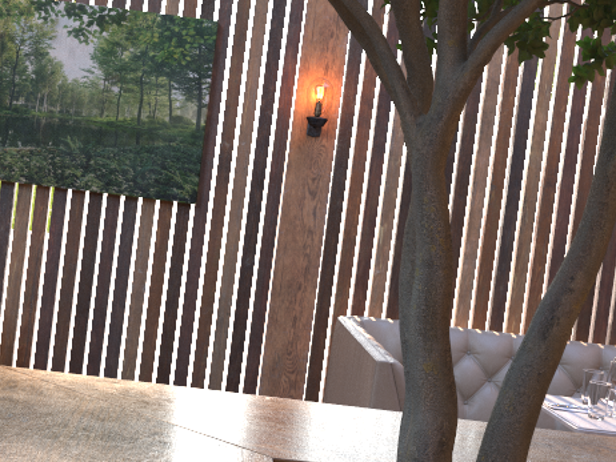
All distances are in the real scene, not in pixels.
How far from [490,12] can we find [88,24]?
4.21 metres

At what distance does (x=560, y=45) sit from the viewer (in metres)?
6.55

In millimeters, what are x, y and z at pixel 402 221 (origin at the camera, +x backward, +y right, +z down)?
(-6503, 512, -51)

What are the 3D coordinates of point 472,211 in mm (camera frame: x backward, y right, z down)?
(-6531, 899, -110)

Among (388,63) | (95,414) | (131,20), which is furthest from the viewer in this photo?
(131,20)

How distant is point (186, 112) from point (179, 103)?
6cm

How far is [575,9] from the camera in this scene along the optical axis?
265 centimetres

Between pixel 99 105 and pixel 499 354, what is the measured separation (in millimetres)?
2514

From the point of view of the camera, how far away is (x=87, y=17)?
624 centimetres

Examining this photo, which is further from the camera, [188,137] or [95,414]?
[188,137]

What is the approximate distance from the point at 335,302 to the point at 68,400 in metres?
4.07

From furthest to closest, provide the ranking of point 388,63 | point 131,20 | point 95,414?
point 131,20 > point 95,414 > point 388,63

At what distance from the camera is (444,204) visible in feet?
6.05

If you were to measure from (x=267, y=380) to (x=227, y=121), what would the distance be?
1.43m

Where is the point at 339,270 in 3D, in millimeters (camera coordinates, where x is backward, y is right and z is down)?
(-6486, 169, 219)

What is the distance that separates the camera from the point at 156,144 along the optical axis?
6.30 meters

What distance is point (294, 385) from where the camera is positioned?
6.49m

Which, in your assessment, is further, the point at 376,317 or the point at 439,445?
the point at 376,317

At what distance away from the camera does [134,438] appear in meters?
2.21

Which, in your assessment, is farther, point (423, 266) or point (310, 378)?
point (310, 378)

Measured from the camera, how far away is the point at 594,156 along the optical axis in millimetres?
6577

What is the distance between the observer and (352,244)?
6.49 meters

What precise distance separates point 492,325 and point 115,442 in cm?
463
